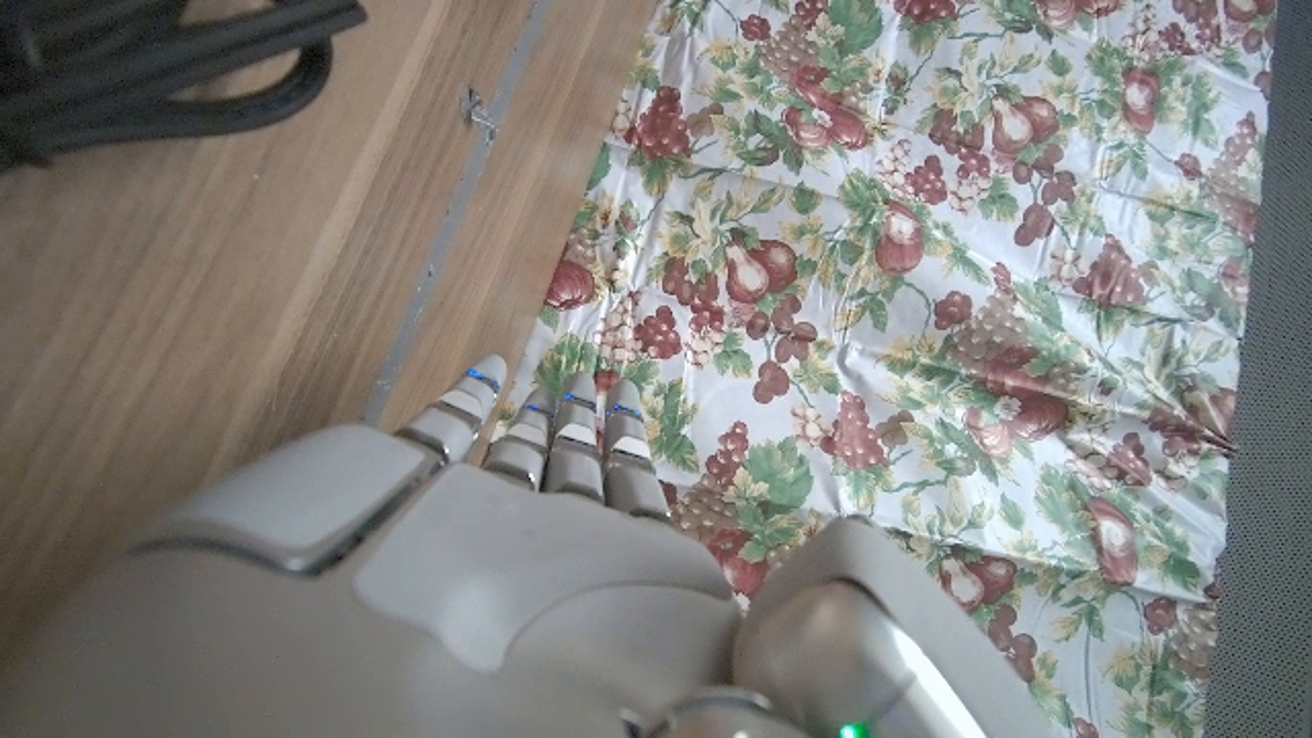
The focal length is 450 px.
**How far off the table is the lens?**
12.3 cm

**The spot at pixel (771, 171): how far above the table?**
19.6 cm

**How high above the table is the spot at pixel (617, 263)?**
6.2 cm

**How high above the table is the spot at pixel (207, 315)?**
0.0 cm

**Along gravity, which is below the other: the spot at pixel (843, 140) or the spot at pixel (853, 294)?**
The spot at pixel (843, 140)

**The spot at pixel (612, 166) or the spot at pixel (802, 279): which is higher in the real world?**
The spot at pixel (802, 279)

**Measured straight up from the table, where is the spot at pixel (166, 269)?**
0.0 cm

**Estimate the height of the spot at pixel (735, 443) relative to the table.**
24.7 cm

